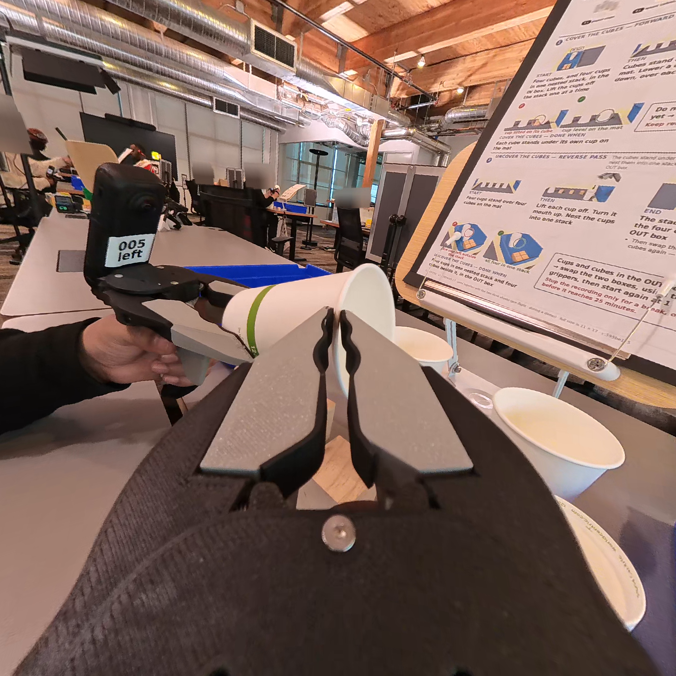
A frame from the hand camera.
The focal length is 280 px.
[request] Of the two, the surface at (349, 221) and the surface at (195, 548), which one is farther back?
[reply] Checking the surface at (349, 221) against the surface at (195, 548), the farther from the camera turns out to be the surface at (349, 221).
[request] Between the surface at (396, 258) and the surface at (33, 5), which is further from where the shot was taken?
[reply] Of the surface at (33, 5) and the surface at (396, 258), the one sitting further away is the surface at (33, 5).
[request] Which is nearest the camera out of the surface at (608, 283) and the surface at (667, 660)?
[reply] Of the surface at (667, 660) and the surface at (608, 283), the one nearer the lens is the surface at (667, 660).
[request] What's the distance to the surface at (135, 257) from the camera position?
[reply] The picture puts the surface at (135, 257) at a depth of 254 mm.
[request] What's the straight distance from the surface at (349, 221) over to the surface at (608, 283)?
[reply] From the surface at (349, 221) to the surface at (608, 283) it is 2949 mm.
